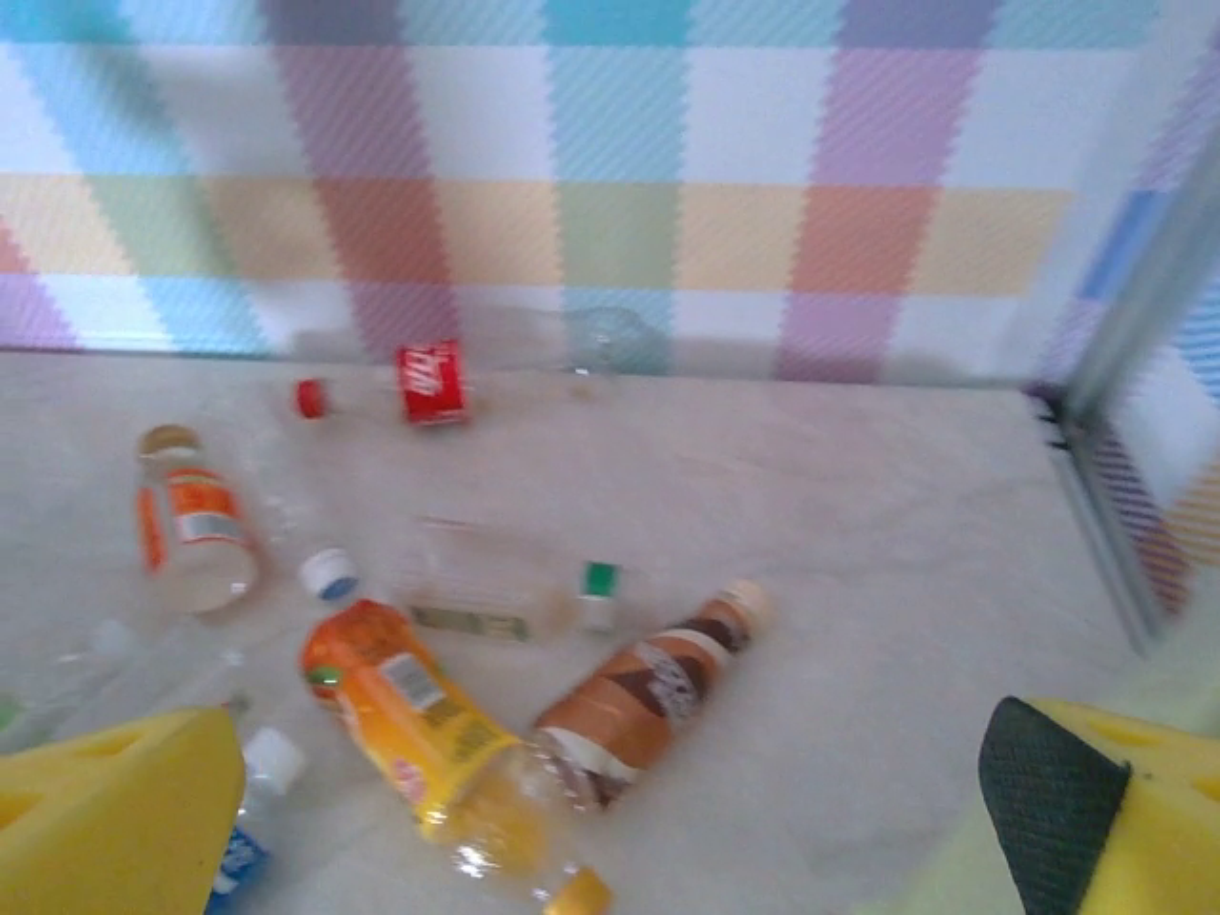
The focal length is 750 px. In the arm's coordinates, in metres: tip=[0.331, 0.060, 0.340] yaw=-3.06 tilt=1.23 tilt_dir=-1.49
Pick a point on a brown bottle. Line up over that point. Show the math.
Brown bottle: at (637, 704)
Going straight down, the gripper lands: below the image
Gap right in the image: about 0.015 m
Gap up in the image: about 0.134 m
Image right, in the arm's axes = (cos(yaw), sin(yaw)) = (cos(-3.06), sin(-3.06)) = (-0.997, -0.082)
Image up, in the arm's axes = (-sin(yaw), cos(yaw)) = (0.082, -0.997)
Move = gap right * image right + gap up * image up = 0.015 * (-0.997, -0.082) + 0.134 * (0.082, -0.997) = (-0.004, -0.135) m
Target = tip + move = (0.331, 0.060) + (-0.004, -0.135) = (0.327, -0.075) m
Distance to move = sqrt((-0.004)^2 + (-0.135)^2) = 0.135 m
Lined up before moving (within 0.02 m)? 0.135 >= 0.02, so no
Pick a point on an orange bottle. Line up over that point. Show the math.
Orange bottle: at (410, 734)
Going straight down, the gripper lands: below the image
Gap right in the image: about -0.097 m
Gap up in the image: about 0.119 m
Image right, in the arm's axes = (cos(yaw), sin(yaw)) = (cos(-3.06), sin(-3.06)) = (-0.997, -0.082)
Image up, in the arm's axes = (-sin(yaw), cos(yaw)) = (0.082, -0.997)
Move = gap right * image right + gap up * image up = -0.097 * (-0.997, -0.082) + 0.119 * (0.082, -0.997) = (0.106, -0.111) m
Target = tip + move = (0.331, 0.060) + (0.106, -0.111) = (0.437, -0.051) m
Distance to move = sqrt(0.106^2 + (-0.111)^2) = 0.153 m
Lined up before moving (within 0.02 m)? 0.153 >= 0.02, so no
